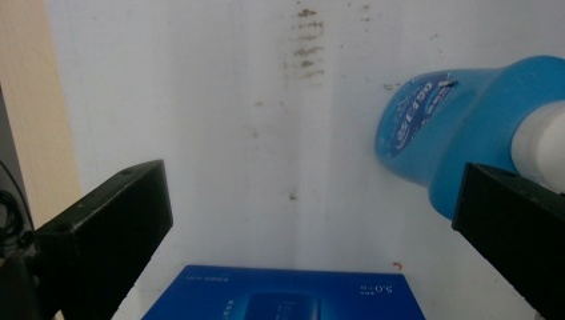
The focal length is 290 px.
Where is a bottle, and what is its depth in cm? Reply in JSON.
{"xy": [456, 114], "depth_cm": 14.4}
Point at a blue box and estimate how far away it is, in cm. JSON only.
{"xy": [212, 292], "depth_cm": 28.5}
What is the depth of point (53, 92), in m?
0.310
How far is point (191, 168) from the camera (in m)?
0.313
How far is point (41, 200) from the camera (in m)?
0.341
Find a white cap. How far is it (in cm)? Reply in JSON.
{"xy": [539, 142], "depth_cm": 9.9}
